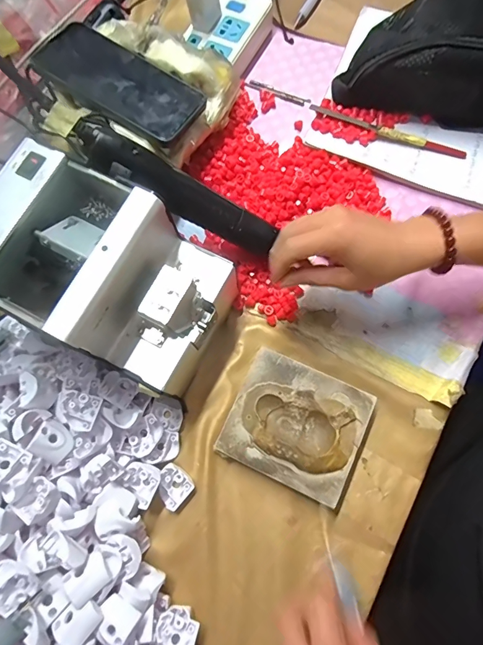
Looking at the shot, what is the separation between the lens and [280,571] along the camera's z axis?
348 mm

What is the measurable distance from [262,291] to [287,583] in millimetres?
270

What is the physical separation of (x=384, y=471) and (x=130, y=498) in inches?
9.07

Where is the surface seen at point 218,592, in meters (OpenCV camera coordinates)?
(-0.020, 0.240, 0.348)

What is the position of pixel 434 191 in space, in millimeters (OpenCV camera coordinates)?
(210, -142, 427)

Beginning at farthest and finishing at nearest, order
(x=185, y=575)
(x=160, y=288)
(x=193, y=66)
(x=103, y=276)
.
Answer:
1. (x=193, y=66)
2. (x=185, y=575)
3. (x=160, y=288)
4. (x=103, y=276)

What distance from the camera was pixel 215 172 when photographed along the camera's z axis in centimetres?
44.6

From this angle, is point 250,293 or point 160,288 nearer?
point 160,288

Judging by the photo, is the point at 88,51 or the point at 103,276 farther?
the point at 88,51

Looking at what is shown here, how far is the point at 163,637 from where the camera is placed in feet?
1.03

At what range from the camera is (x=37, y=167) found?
300 mm

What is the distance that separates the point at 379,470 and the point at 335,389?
0.09 meters

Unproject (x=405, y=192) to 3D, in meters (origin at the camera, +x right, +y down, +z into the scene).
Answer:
(0.181, -0.144, 0.434)

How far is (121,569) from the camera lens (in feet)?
1.01

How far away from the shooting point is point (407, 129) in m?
0.45

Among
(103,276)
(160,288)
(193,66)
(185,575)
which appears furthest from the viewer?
(193,66)

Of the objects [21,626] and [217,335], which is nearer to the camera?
[21,626]

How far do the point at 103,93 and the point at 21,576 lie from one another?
1.394 feet

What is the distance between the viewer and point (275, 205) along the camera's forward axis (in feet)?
1.37

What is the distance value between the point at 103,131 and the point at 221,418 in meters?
0.27

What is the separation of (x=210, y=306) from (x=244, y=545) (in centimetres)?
21.8

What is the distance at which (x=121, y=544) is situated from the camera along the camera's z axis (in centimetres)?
31.7

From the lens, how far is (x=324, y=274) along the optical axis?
316 mm
